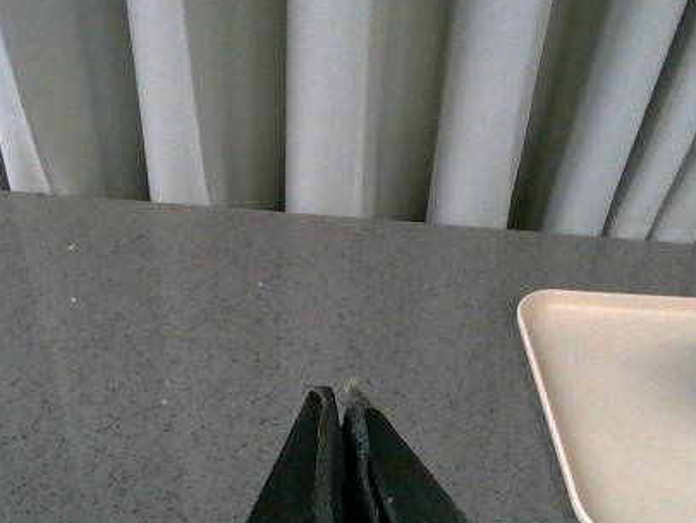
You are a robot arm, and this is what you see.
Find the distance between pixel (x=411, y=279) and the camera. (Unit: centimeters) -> approx. 55.5 centimeters
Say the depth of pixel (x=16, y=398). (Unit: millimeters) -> approx. 406 millimeters
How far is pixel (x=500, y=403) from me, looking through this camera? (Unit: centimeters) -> approx. 44.2 centimeters
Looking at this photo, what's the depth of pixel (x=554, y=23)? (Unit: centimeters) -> approx. 53.6 centimeters
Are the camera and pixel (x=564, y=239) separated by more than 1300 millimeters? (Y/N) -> N
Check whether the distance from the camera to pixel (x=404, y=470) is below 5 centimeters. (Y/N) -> N
